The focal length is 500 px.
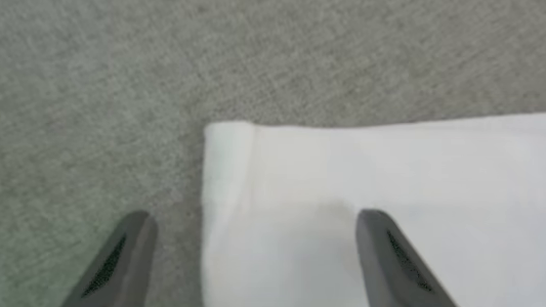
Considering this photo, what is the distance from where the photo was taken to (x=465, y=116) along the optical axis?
130 mm

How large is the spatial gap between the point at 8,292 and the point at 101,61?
0.053m

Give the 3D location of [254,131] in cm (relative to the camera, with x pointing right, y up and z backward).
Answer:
(-0.5, 0.5, -11.4)

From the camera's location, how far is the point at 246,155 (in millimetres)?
111

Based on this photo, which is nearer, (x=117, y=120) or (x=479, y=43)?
(x=117, y=120)

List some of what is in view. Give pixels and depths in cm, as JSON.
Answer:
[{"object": "white sleeve", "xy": [471, 255], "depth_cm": 11.7}]

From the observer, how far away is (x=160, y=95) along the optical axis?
0.371ft

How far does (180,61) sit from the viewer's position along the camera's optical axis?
0.380ft

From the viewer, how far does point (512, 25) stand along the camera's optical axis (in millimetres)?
139

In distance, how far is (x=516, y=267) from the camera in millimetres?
119

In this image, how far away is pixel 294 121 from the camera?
120 mm

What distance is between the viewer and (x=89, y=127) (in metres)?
0.108

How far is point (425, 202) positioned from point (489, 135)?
0.024m

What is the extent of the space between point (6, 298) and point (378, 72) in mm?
98

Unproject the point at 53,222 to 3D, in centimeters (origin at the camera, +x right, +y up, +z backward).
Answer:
(-4.6, -1.4, -10.3)

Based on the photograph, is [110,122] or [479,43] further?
[479,43]
